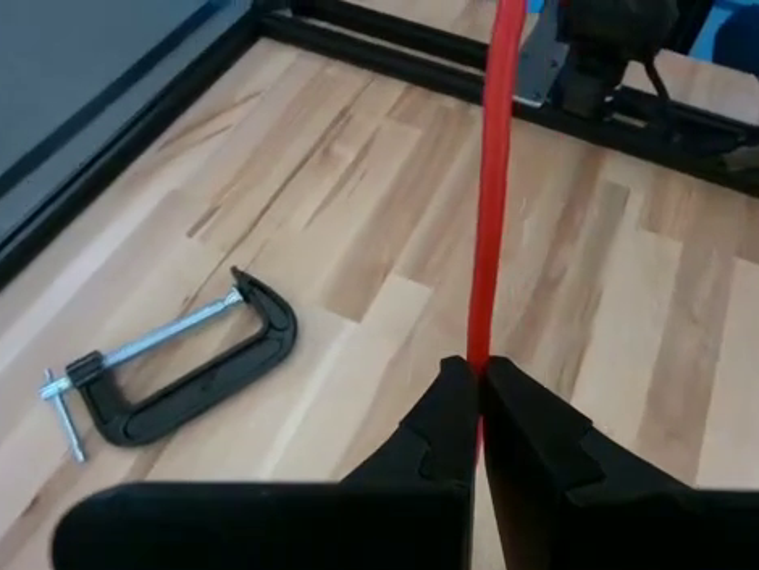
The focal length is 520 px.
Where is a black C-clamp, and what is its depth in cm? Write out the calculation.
Pixel: (133, 425)
Endpoints: (66, 429), (284, 302)
Size in the image = sqrt((284 - 66)^2 + (429 - 302)^2) = 252 px
True size ≈ 17.0 cm
Distance from the camera = focal length * true size / size in the image = 520 * 17.0 / 252 = 35.1 cm
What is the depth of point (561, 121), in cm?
51.0
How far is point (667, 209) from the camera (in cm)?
47.3
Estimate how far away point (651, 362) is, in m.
0.396
